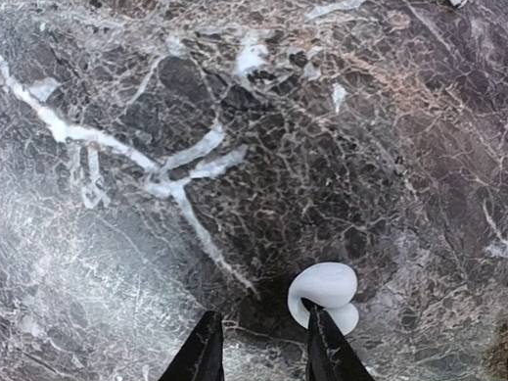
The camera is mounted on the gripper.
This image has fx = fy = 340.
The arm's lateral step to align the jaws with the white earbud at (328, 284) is 20 millimetres to the right.
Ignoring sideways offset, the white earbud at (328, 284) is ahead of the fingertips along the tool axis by 9 millimetres.
